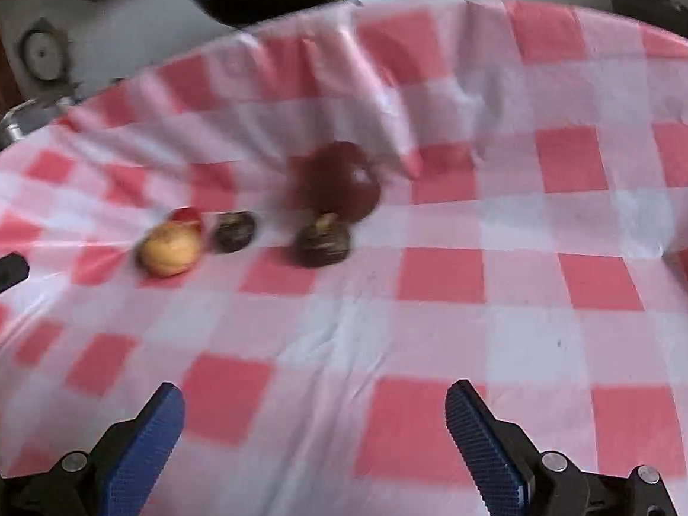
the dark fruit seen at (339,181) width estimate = 0.062 m
